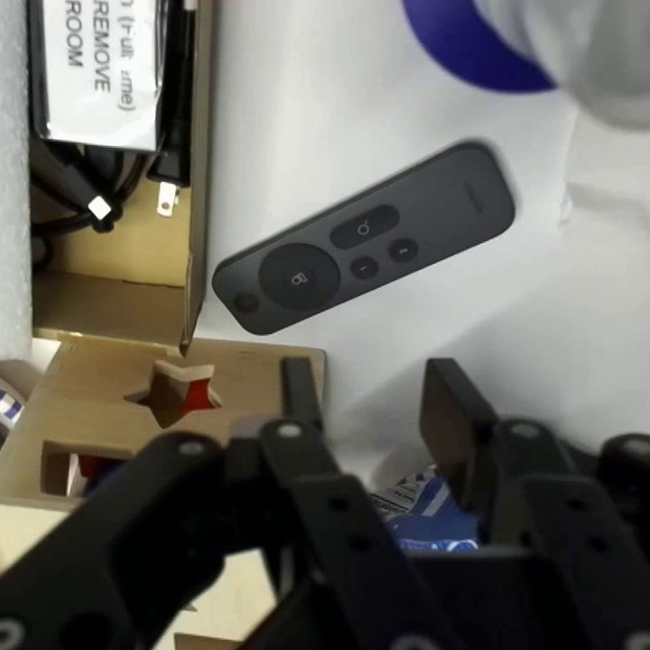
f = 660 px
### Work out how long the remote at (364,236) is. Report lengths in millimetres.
141 millimetres

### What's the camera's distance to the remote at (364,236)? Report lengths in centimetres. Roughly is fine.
30 centimetres

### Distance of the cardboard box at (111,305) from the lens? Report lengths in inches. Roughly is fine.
13 inches

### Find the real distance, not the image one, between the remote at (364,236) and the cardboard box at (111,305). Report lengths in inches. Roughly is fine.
5 inches

